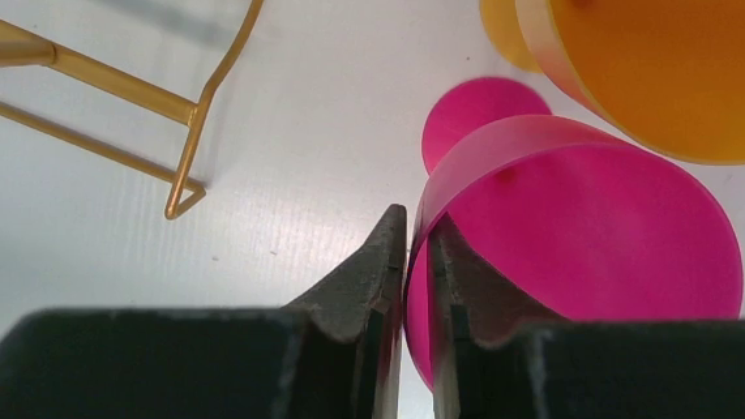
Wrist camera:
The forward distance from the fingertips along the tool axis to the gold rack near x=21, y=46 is 3.5 in.
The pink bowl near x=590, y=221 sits 2.5 in from the gripper's fingertips.
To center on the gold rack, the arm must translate left.
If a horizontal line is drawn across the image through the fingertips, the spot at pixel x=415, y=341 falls below it.
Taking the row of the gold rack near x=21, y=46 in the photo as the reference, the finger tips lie below it.
